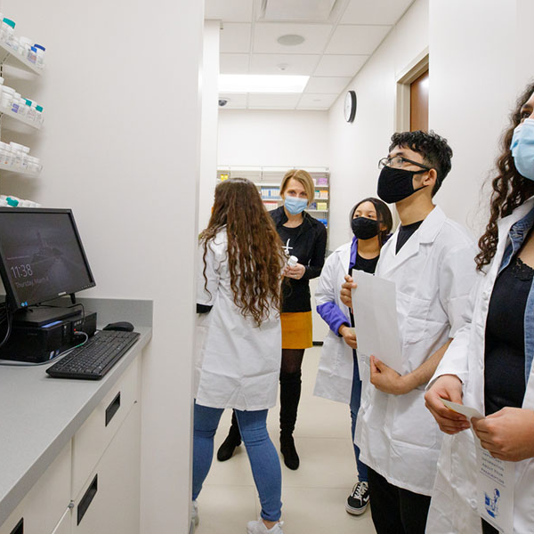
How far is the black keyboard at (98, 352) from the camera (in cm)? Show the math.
Opposite edges: (46, 372), (139, 334)
Physical span: about 28.5 cm
Span in the image = sqrt((139 - 46)^2 + (372 - 334)^2) = 100 px
Focal length: about 470 px
Depth = focal length * physical span / span in the image = 470 * 28.5 / 100 = 133.9 cm
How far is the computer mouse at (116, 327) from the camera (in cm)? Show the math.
Opposite edges: (104, 326), (134, 328)
Physical span: about 10.9 cm
Span in the image = sqrt((134 - 104)^2 + (328 - 326)^2) = 30 px
Depth = focal length * physical span / span in the image = 470 * 10.9 / 30 = 170.8 cm
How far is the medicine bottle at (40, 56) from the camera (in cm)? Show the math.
Opposite edges: (40, 44), (37, 65)
Physical span: about 7.6 cm
Span in the image = sqrt((40 - 37)^2 + (65 - 44)^2) = 21 px
Depth = focal length * physical span / span in the image = 470 * 7.6 / 21 = 170.1 cm
